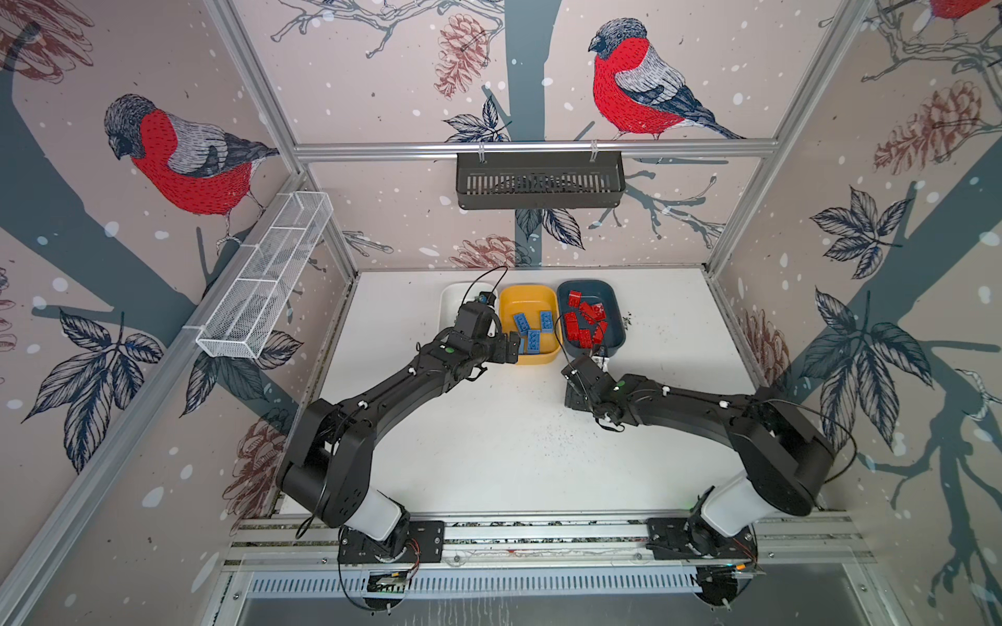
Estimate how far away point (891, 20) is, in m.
0.67
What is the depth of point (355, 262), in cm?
125.5
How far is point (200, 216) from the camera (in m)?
0.70
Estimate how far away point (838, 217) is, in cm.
76.9
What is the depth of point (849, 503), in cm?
78.4
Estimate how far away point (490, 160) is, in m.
0.95
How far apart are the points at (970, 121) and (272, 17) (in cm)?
119.1
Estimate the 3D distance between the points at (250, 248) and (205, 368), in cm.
24.6
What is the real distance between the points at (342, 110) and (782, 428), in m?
1.06
